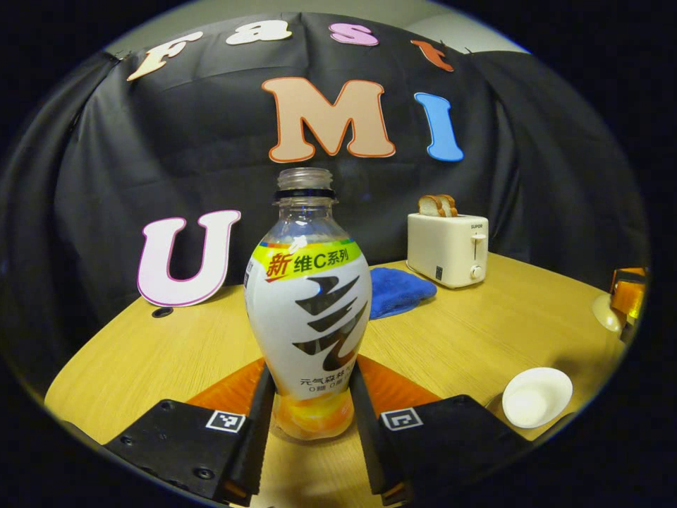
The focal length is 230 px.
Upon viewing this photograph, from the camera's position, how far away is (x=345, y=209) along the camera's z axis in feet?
2.163

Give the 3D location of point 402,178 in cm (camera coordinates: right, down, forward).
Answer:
(21.1, -27.4, 67.1)

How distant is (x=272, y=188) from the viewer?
589 millimetres

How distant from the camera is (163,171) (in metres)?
0.469

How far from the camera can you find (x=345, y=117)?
582 mm

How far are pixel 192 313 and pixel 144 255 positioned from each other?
259 mm

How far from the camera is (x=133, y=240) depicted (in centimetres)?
46.6

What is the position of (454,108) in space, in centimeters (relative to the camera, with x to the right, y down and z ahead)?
(49.8, -66.3, 64.1)

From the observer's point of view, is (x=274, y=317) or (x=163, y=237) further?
(x=163, y=237)

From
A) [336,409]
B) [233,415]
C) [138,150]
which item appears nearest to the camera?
[233,415]

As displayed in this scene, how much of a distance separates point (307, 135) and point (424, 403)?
2.268 feet

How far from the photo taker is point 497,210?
785 millimetres

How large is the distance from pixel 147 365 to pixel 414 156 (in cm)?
90.3

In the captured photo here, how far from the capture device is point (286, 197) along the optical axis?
0.093 m

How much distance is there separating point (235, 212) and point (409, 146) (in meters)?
0.599

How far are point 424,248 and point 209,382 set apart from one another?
1.782ft

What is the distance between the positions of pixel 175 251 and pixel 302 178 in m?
0.627

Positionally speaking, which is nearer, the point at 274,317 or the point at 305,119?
the point at 274,317

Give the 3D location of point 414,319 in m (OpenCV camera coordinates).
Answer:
(0.132, 0.125, 0.358)

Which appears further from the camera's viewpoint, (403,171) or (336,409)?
(403,171)

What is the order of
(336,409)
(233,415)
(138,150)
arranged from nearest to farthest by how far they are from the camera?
(233,415)
(336,409)
(138,150)

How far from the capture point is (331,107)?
563 millimetres

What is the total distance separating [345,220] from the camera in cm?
66.9
